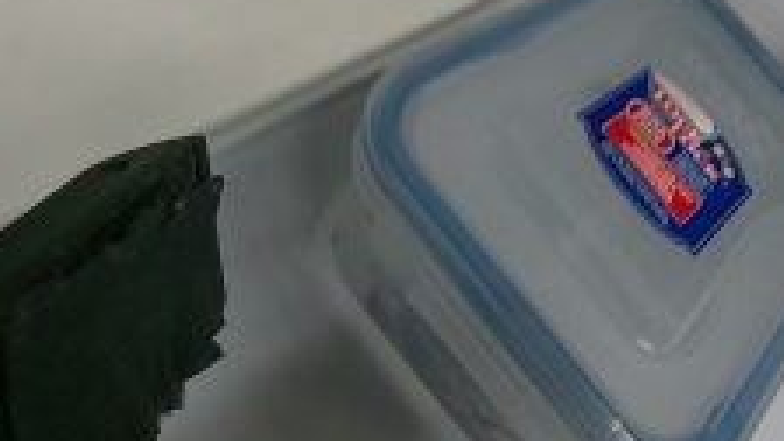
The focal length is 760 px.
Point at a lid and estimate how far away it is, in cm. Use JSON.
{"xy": [621, 176], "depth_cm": 14.8}
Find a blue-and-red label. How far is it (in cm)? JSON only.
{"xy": [663, 152], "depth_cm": 15.9}
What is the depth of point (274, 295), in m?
0.158
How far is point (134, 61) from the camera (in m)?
0.154
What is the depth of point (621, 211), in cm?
14.5
